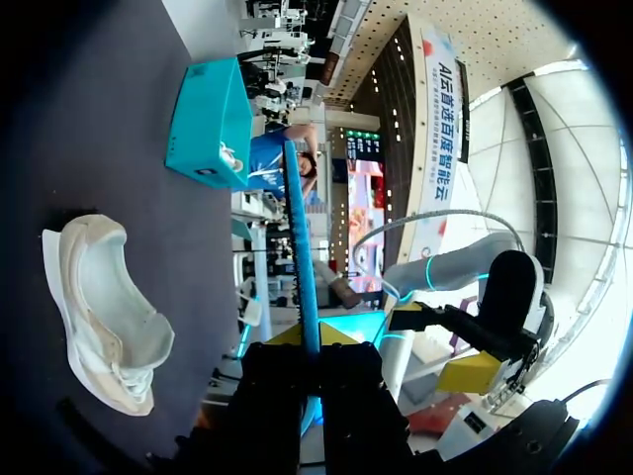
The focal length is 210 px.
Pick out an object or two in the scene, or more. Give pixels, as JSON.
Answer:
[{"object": "insole", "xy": [302, 248]}]

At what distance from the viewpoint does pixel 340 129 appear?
673.4 cm

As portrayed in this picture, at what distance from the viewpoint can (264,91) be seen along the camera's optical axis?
4.115 m

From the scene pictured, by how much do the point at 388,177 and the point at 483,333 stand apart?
7142 millimetres

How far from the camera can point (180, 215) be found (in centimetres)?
46.3

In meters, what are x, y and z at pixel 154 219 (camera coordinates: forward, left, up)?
(0.340, 0.330, 0.048)

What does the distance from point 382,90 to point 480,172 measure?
4449 mm

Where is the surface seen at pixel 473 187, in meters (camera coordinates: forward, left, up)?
(4.452, -4.428, 1.532)

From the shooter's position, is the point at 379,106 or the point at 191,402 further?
the point at 379,106

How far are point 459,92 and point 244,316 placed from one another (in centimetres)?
715.2

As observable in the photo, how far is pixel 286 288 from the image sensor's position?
5371mm

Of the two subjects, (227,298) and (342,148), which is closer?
(227,298)

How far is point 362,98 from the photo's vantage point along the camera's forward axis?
6551 mm

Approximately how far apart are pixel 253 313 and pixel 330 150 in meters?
6.422

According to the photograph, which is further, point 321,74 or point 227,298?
point 321,74

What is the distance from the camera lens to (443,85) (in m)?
3.725

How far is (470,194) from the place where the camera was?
459.7 cm

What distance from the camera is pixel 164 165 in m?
0.359
